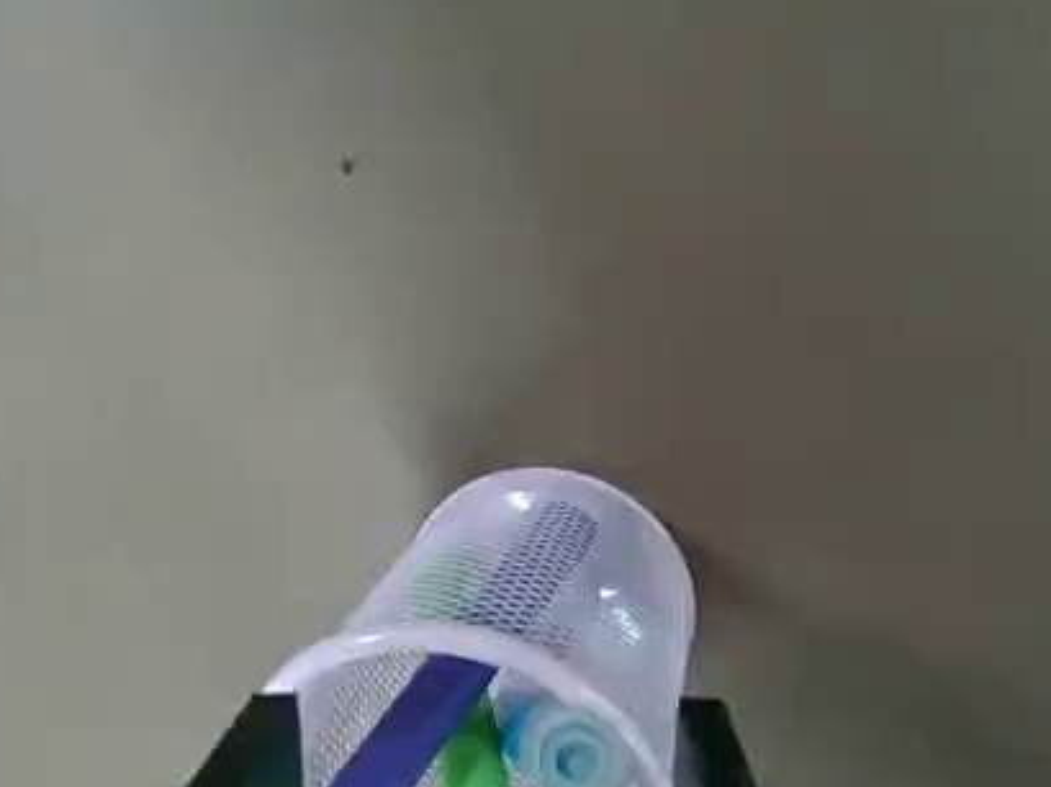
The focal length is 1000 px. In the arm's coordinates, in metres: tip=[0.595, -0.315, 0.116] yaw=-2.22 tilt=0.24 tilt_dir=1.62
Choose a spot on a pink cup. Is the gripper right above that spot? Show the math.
Pink cup: pixel (623, 585)
Going straight down, the gripper lands at: (537, 631)
Error right in the picture ≈ 0.011 m
Error up in the picture ≈ -0.007 m (measured parallel to the ground, though from here the point appears above the landing spot)
Picture right, in the arm's axes = (cos(yaw), sin(yaw)) = (cos(-2.22), sin(-2.22)) = (-0.605, -0.797)
Picture up, in the arm's axes = (-sin(yaw), cos(yaw)) = (0.797, -0.605)
Move = error right × picture right + error up × picture up = 0.011 × (-0.605, -0.797) + (-0.007) × (0.797, -0.605) = (-0.012, -0.005) m
Target = tip + move = (0.595, -0.315) + (-0.012, -0.005) = (0.583, -0.320) m
Length of the move = √((-0.012)² + (-0.005)²) = 0.013 m
Lined up (within 0.02 m)? 0.013 < 0.02, so yes
